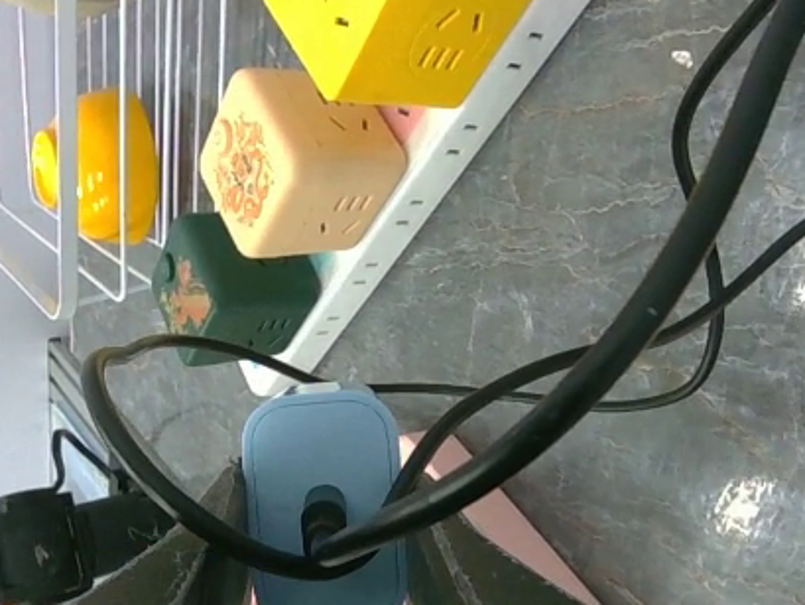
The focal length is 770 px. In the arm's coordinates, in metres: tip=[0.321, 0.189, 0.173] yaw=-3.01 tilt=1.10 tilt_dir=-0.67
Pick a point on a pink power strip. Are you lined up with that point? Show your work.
Pink power strip: pixel (493, 515)
Where the gripper would land if lowered straight down: (741, 391)
Error right in the picture ≈ -0.093 m
Error up in the picture ≈ -0.065 m
Picture right, in the arm's axes = (cos(yaw), sin(yaw)) = (cos(-3.01), sin(-3.01)) = (-0.991, -0.131)
Picture up, in the arm's axes = (-sin(yaw), cos(yaw)) = (0.131, -0.991)
Move = error right × picture right + error up × picture up = -0.093 × (-0.991, -0.131) + (-0.065) × (0.131, -0.991) = (0.084, 0.077) m
New position = tip + move = (0.321, 0.189) + (0.084, 0.077) = (0.405, 0.266) m
Distance to move = √(0.084² + 0.077²) = 0.114 m
Lined up (within 0.02 m)? 0.114 ≥ 0.02, so no
